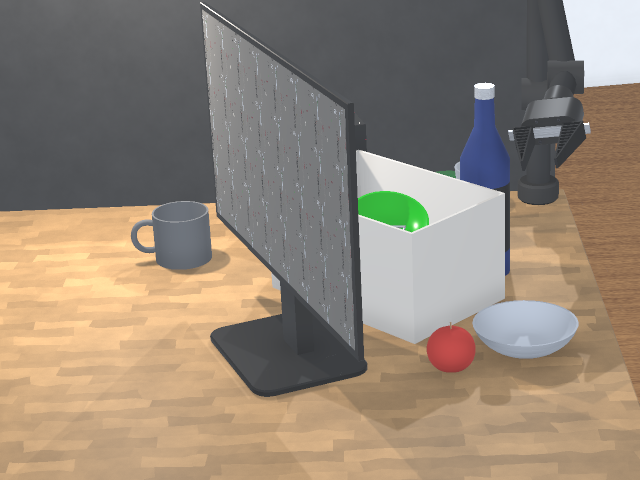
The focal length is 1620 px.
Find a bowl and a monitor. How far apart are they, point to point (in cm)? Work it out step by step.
Bowl: pixel (525, 328), depth ≈ 231.9 cm
Monitor: pixel (286, 209), depth ≈ 216.4 cm
Difference across the image ≈ 37.8 cm
Depth difference = 231.9 − 216.4 = 15.5 cm
Total distance = √(difference across the image² + depth difference²) = √(37.8² + 15.5²) = 40.9 cm
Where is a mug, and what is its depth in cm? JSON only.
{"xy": [178, 235], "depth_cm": 256.5}
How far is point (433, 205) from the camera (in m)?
2.477
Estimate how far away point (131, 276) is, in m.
2.573
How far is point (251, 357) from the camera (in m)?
2.270
